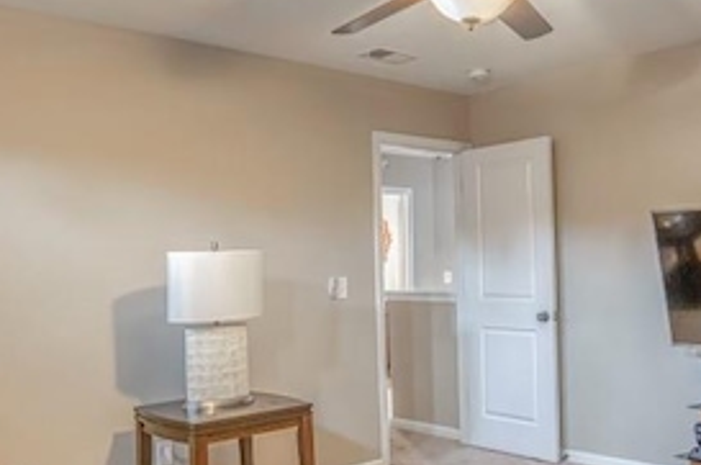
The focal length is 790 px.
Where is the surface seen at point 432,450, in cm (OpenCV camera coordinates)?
(57, 147, 518)

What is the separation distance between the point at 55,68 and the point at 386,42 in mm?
1570

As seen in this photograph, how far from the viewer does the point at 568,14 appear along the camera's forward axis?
368cm

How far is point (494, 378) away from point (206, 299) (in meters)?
2.29

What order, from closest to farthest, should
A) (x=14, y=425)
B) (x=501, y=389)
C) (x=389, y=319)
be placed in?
(x=14, y=425) → (x=501, y=389) → (x=389, y=319)

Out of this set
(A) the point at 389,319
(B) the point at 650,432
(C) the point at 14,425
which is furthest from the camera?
(A) the point at 389,319

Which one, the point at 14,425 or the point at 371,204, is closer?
the point at 14,425

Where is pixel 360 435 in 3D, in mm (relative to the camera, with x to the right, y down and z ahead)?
(81, 1222, 4683)

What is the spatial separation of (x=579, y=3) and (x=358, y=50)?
1.26 meters

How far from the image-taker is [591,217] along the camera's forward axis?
4.62 m

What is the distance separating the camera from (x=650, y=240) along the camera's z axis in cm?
430

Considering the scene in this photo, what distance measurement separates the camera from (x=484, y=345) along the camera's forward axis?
5.14 meters

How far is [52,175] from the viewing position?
374cm

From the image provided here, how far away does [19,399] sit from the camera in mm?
3586

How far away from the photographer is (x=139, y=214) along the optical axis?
156 inches

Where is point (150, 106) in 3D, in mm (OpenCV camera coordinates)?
(-946, -603, 4021)

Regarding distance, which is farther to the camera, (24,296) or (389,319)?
(389,319)

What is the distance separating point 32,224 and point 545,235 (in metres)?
2.81

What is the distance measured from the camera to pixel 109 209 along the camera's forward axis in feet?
12.7

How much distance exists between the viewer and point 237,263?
361cm

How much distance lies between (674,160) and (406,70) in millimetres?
1650

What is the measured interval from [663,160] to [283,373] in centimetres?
244
